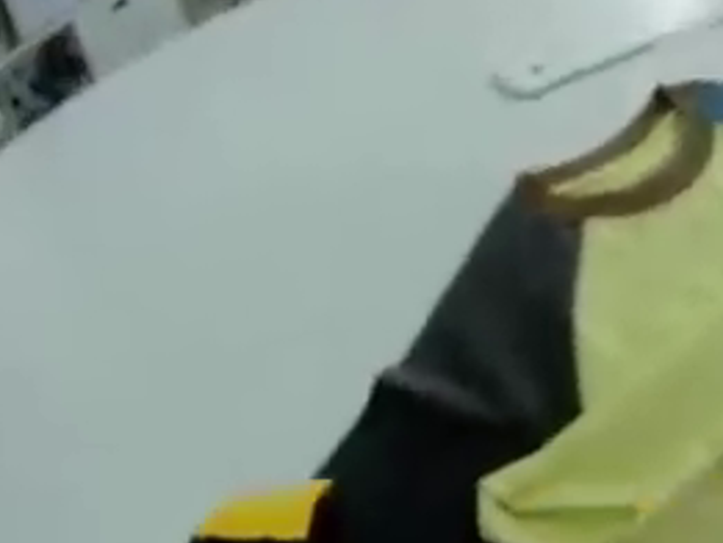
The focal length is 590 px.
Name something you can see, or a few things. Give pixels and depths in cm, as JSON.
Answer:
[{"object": "brown ribbed collar", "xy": [682, 162], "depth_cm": 29.5}, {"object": "white round table", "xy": [175, 259], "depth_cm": 40.7}]

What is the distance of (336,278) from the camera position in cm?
33.2

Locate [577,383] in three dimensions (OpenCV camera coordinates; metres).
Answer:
(0.087, 0.047, 0.229)

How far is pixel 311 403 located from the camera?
27.8 centimetres

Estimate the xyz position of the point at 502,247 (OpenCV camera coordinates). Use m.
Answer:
(0.073, -0.012, 0.298)

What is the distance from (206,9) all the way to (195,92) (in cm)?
275.5

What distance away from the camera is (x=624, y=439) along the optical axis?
0.196 meters

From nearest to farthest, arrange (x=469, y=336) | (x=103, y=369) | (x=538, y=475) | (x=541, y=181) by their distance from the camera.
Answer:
(x=538, y=475)
(x=469, y=336)
(x=541, y=181)
(x=103, y=369)

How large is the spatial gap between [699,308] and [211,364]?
25.3 centimetres

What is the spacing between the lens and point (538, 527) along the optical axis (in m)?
0.178

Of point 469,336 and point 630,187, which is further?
point 630,187

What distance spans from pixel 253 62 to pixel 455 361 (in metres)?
0.495

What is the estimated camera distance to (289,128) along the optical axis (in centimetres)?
48.5

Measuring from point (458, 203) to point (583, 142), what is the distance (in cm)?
8.9

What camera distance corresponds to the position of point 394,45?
1.778 feet

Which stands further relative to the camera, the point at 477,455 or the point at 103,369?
the point at 103,369

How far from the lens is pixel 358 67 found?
52.9 centimetres

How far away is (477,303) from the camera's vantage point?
0.918 ft
